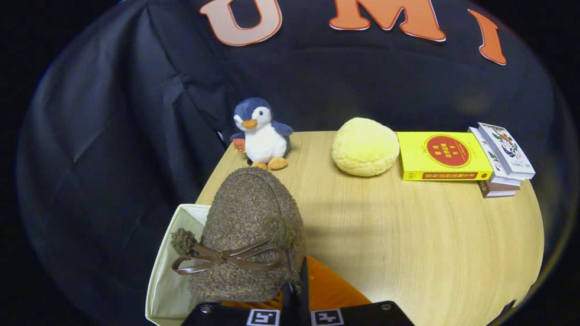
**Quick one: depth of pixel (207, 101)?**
82.8 centimeters

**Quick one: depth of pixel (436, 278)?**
23.1 centimeters

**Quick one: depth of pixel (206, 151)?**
93.9 centimeters

